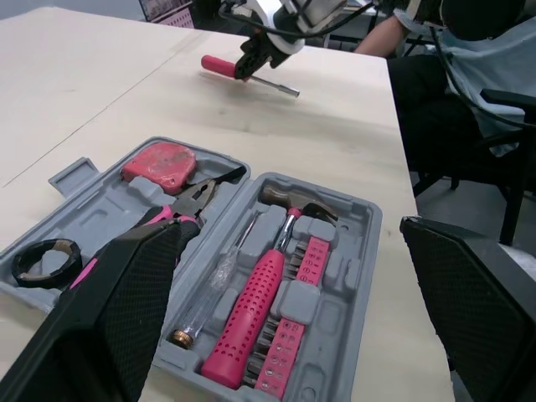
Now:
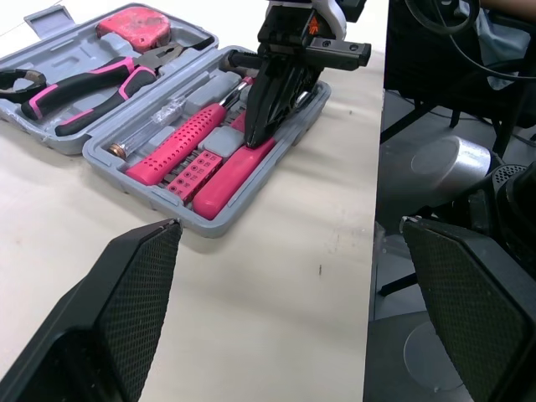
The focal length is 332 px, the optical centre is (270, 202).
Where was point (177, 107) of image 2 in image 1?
[233, 263]
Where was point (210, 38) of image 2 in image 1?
[241, 168]
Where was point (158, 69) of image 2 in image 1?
[199, 215]
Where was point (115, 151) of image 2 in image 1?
[181, 339]
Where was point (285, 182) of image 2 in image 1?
[371, 337]
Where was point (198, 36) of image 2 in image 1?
[227, 166]
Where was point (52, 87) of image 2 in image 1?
[93, 264]
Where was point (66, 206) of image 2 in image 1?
out of view
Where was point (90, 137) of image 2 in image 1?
hidden
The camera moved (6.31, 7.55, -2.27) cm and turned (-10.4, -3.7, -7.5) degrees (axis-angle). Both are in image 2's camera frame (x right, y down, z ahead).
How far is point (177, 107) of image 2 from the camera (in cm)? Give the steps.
Match in image 1: (233, 263)
Lens distortion: small
Without the rotation = (233, 263) rotated by (10.4, 3.7, 7.5) degrees = (251, 198)
Parallax in y = 198 - 107 = 91 px
Pixels from centre = 198 - 202 = -4 px
Depth = (focal length * move down - pixels from centre * move ahead) / parallax = (332 * 7.55 - (-4) * (-2.27)) / 91 = (2506.6 - 9.08) / 91 = 2497.52 / 91 = 27.4 cm
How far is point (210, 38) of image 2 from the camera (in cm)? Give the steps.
Match in image 1: (241, 168)
Lens distortion: small
Without the rotation = (241, 168) rotated by (10.4, 3.7, 7.5) degrees = (271, 103)
Parallax in y = 103 - 38 = 65 px
Pixels from centre = 103 - 202 = -99 px
Depth = (focal length * move down - pixels from centre * move ahead) / parallax = (332 * 7.55 - (-99) * (-2.27)) / 65 = (2506.6 - 224.73) / 65 = 2281.87 / 65 = 35.1 cm
